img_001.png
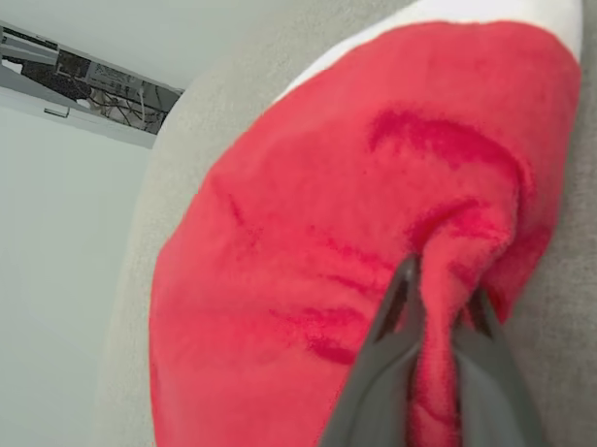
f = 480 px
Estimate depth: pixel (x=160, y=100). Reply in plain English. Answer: It's about 52.0 in away.
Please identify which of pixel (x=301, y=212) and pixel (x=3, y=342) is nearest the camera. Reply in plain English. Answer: It looks like pixel (x=301, y=212) is nearer.
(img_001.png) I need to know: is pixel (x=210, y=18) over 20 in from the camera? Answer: Yep.
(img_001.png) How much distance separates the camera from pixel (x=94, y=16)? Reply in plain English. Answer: The camera is 39.6 in from pixel (x=94, y=16).
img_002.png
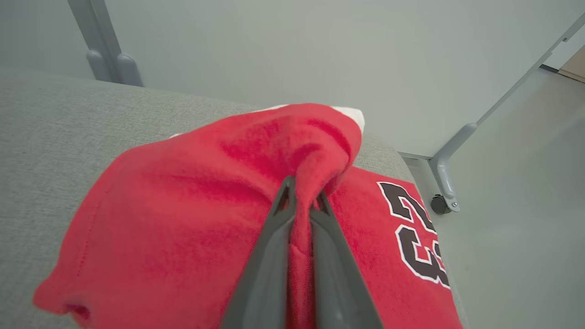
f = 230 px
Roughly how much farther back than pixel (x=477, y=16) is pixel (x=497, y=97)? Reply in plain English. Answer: 5.7 in.
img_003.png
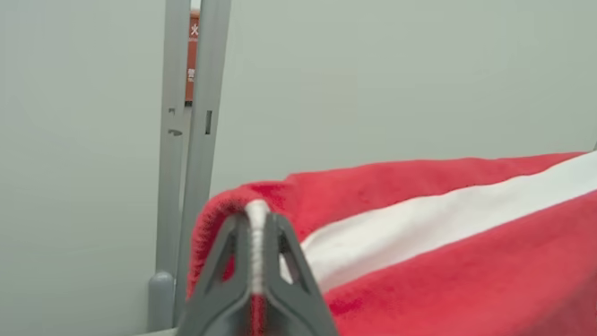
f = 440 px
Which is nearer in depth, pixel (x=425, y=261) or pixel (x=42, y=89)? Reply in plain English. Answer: Pretty sure it's pixel (x=425, y=261).
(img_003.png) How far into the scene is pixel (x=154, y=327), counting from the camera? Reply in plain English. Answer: The depth is 27.4 in.
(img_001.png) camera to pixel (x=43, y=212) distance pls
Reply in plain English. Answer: I'd say 39.0 in.
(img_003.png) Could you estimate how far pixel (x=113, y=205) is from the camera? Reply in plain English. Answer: I'd say 23.2 in.
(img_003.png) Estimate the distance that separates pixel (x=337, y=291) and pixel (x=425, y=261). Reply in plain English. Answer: About 1.3 in apart.
